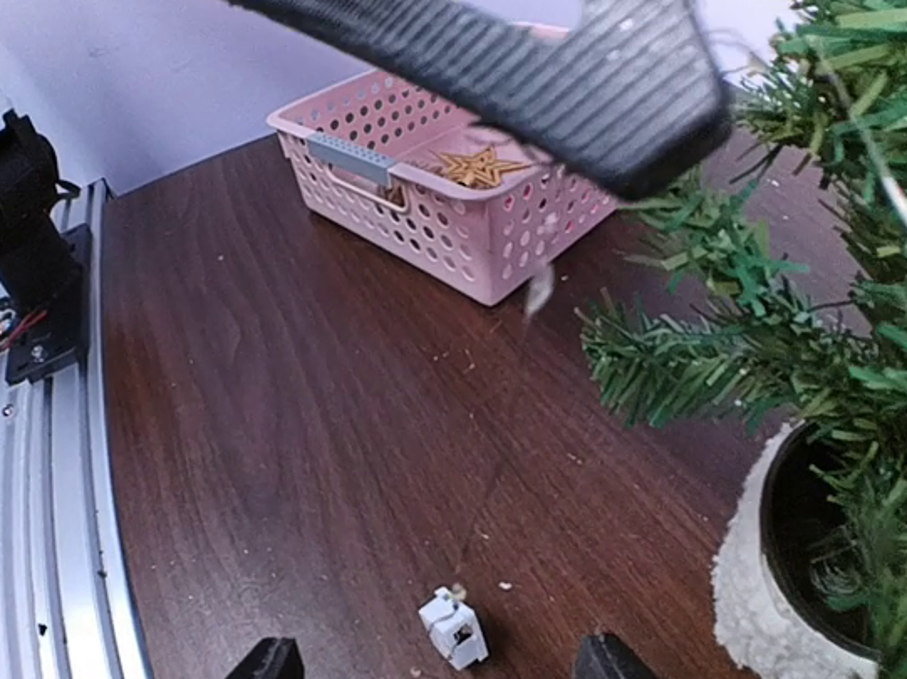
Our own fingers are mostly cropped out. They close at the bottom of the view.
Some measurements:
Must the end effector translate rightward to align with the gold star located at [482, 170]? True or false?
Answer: True
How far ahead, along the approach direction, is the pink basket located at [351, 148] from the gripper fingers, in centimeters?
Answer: 27.3 cm
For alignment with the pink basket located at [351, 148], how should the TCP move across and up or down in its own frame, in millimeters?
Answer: 48 mm left and 76 mm up
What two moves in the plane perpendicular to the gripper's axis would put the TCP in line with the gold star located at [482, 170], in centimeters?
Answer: 3.9 cm right and 5.4 cm up
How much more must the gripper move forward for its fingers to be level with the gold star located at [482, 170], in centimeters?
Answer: 39.5 cm
